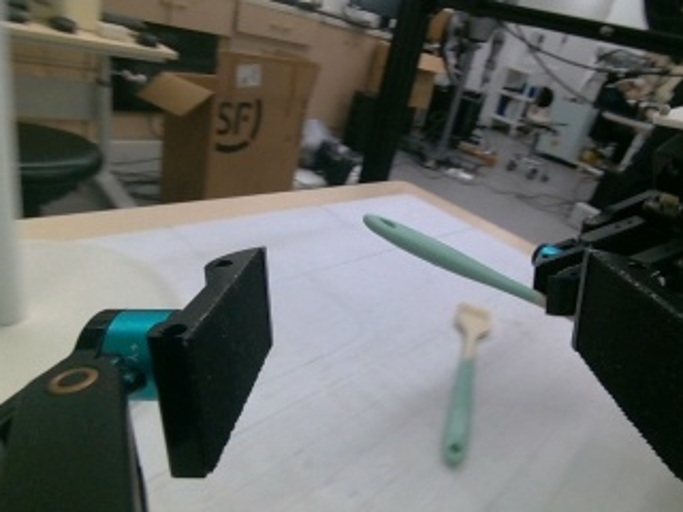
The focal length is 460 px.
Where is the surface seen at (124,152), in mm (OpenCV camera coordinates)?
(-1093, -526, 2435)

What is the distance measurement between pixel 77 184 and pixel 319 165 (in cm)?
163.8

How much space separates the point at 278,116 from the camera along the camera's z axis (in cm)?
192.4

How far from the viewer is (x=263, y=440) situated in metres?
0.273

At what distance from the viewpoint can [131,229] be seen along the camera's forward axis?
1.545ft

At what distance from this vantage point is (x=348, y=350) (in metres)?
0.361

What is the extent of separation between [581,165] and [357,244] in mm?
5073

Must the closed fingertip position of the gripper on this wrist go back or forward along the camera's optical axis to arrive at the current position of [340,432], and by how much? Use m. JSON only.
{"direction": "forward", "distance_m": 0.176}

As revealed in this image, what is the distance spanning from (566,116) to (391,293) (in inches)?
202.55

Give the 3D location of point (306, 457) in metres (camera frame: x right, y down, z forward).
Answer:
(-0.020, 0.116, 0.267)

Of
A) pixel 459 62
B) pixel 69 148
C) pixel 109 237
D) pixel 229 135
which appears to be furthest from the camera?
pixel 459 62

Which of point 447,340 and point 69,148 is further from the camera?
point 69,148

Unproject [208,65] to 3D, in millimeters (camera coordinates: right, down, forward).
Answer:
(-749, -1082, 2678)

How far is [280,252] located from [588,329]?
398 millimetres

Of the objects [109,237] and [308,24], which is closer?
[109,237]

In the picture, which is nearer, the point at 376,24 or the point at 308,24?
the point at 308,24

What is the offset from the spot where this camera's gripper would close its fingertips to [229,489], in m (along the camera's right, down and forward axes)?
(-0.076, 0.113, 0.130)

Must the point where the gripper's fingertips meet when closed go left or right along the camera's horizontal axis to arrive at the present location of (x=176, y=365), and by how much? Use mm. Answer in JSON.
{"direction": "left", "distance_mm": 43}

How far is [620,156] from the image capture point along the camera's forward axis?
4876mm

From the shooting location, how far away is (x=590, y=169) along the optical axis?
4695 mm

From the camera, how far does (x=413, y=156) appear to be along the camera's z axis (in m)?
3.695

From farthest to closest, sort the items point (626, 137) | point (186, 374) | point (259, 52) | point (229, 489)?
point (626, 137)
point (259, 52)
point (229, 489)
point (186, 374)

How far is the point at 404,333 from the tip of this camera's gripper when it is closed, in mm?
291

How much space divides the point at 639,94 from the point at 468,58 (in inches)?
105.67

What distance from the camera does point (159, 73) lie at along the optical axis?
1.767 m

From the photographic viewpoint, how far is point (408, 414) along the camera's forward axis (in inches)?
12.28

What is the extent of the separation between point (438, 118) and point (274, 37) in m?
1.737
